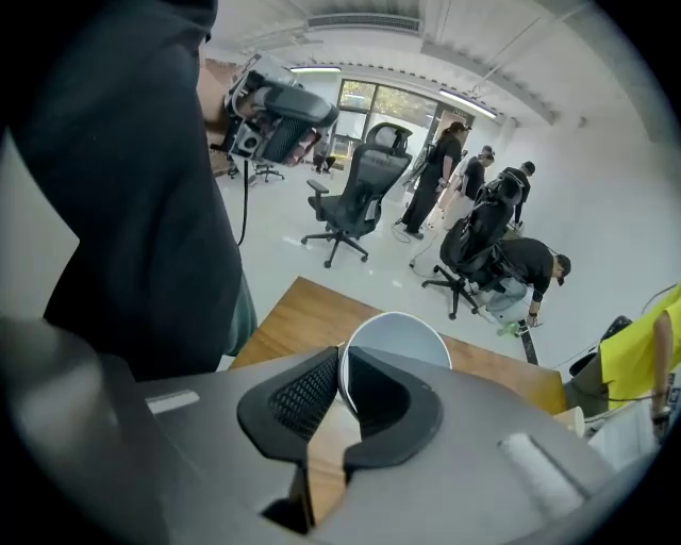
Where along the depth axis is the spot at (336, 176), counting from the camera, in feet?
11.9 feet

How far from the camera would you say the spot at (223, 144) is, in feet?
0.5 feet

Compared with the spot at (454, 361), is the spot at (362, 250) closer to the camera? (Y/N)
N

